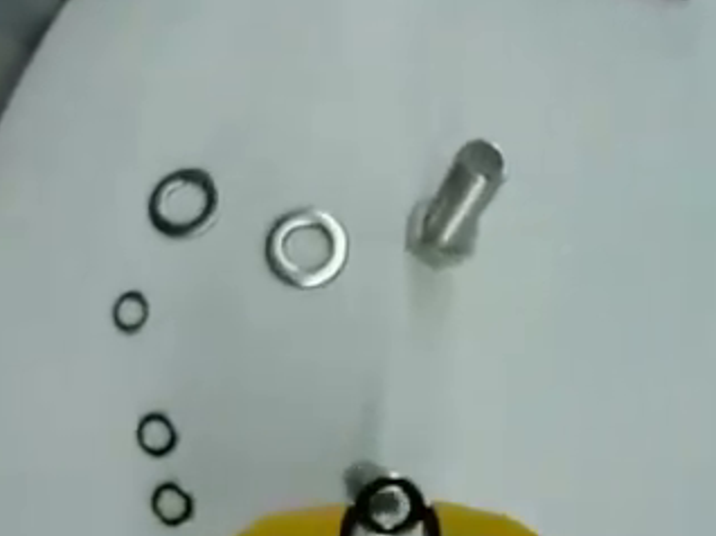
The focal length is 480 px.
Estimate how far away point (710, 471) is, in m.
0.200
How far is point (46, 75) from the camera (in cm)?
22.0
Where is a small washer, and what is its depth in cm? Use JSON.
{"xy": [300, 219], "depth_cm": 21.0}
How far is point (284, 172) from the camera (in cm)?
21.6
